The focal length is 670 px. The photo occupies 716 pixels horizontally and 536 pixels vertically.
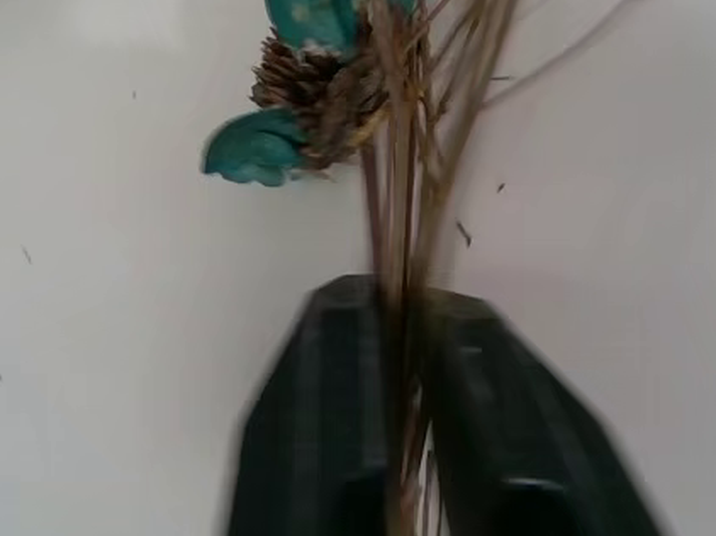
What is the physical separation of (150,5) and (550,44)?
2.88 inches

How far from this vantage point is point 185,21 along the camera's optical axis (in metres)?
0.121

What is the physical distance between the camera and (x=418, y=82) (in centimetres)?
10.3

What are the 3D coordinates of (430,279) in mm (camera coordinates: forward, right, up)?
(113, 12, -2)

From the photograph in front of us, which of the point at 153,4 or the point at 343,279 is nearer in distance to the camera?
the point at 343,279

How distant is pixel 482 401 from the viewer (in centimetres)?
7.3

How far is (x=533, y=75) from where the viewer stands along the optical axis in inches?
4.56

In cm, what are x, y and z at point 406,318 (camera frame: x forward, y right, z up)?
(9.8, 0.7, -0.7)

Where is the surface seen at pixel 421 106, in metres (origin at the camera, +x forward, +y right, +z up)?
(0.106, 0.010, 0.026)

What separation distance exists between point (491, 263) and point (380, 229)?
0.021 metres

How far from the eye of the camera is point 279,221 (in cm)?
11.7

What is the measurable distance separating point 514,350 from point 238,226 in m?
0.057

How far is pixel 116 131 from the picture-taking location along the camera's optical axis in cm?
11.9

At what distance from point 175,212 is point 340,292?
43 millimetres

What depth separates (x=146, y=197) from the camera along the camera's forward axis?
119 mm

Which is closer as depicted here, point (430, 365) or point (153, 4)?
point (430, 365)

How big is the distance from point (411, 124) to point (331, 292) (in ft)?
0.101

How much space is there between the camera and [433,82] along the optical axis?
107 mm

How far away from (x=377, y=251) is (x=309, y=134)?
2.2cm

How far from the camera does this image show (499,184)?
0.115 m
